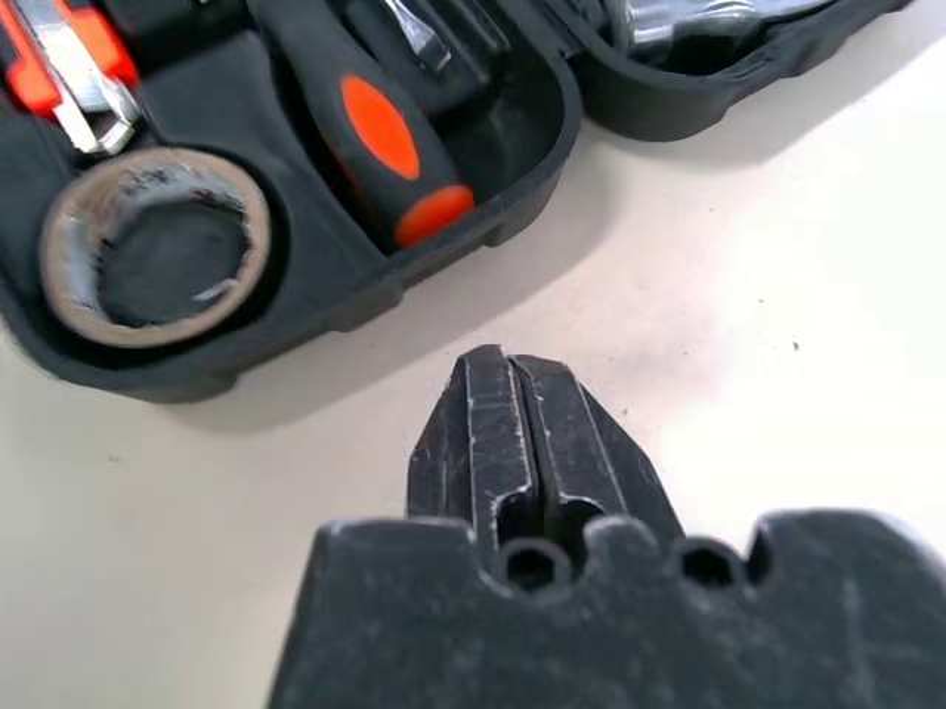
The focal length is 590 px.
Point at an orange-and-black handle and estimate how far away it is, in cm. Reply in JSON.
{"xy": [382, 139], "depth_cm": 14.6}
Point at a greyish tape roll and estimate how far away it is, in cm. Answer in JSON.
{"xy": [90, 214], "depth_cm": 13.9}
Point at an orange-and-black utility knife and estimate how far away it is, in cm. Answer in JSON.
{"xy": [70, 73], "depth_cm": 15.8}
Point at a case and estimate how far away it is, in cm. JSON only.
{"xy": [534, 67], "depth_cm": 15.5}
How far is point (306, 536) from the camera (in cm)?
13.7
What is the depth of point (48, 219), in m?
0.14
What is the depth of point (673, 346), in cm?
15.2
